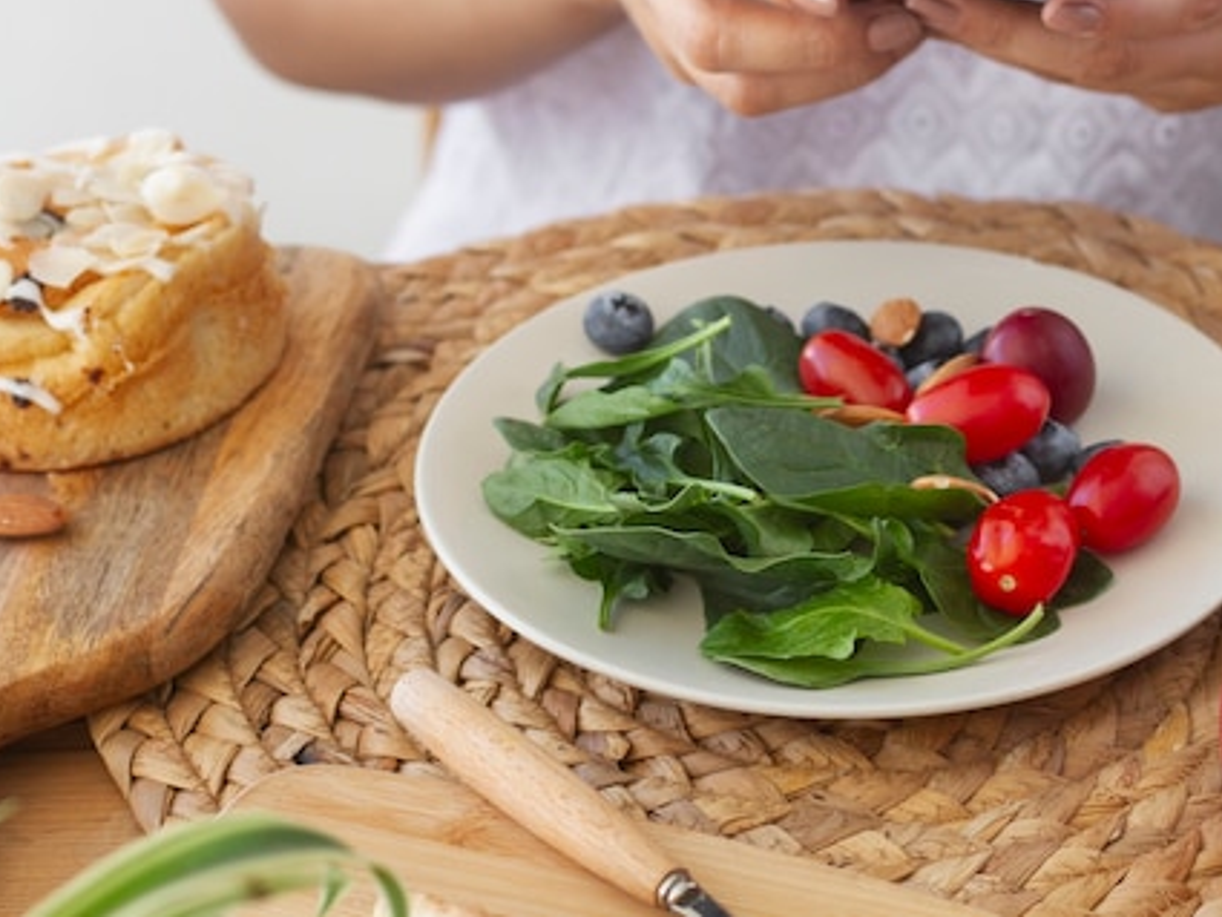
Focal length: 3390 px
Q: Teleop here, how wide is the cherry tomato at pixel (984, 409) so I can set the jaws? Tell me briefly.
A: Maybe 1.0 inches.
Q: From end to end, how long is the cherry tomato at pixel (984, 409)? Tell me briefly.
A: Estimated 1.4 inches.
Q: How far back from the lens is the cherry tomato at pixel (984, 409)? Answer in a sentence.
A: Its depth is about 33.3 inches.
